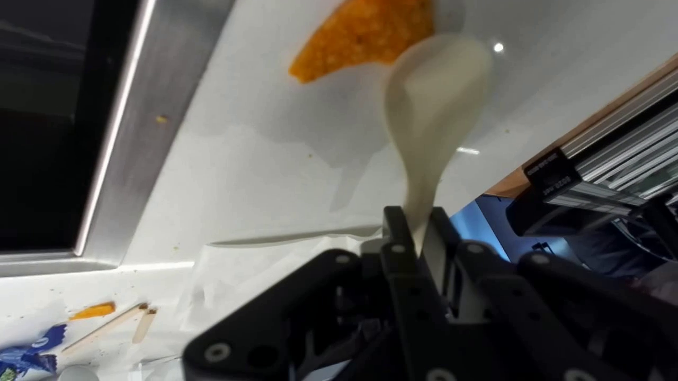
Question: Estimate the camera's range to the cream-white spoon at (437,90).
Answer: roughly 13.8 cm

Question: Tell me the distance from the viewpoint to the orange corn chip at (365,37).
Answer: roughly 11.6 cm

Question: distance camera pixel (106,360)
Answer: roughly 29.6 cm

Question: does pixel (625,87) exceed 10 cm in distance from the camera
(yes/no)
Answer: yes

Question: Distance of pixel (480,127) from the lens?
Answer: roughly 18.3 cm

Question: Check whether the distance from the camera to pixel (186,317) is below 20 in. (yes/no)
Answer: yes

